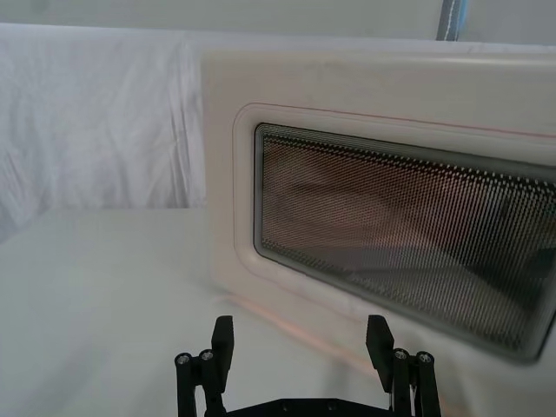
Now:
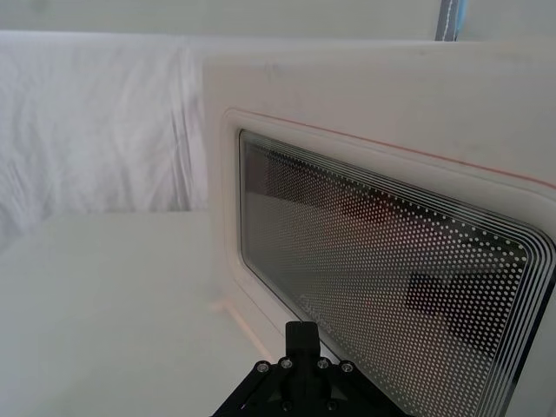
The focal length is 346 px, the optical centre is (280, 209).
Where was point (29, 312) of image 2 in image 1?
[24, 307]
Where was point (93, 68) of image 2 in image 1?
[91, 62]
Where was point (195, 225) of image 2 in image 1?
[193, 222]
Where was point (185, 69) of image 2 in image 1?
[184, 65]
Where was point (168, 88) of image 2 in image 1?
[167, 84]
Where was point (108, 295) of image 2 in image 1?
[104, 291]
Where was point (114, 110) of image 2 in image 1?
[112, 106]
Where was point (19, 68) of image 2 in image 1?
[17, 61]
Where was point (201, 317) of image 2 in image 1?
[197, 314]
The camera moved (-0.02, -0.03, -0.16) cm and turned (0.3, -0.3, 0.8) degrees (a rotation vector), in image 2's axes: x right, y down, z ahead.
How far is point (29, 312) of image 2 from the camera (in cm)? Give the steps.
Same point in image 1: (24, 307)
Lens distortion: small
Corrected for the turn = (24, 307) rotated by (-0.3, 0.3, -0.8) degrees = (28, 312)
Parallax in x = 28 - 29 = -1 px, too small to triangulate
Depth by eye: about 37.2 cm
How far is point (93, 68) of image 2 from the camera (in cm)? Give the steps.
Same point in image 1: (91, 62)
Lens distortion: small
Corrected for the turn = (91, 62) rotated by (-0.3, 0.3, -0.8) degrees = (92, 67)
Parallax in x = 92 - 93 = -1 px, too small to triangulate
Depth by eye: about 59.3 cm
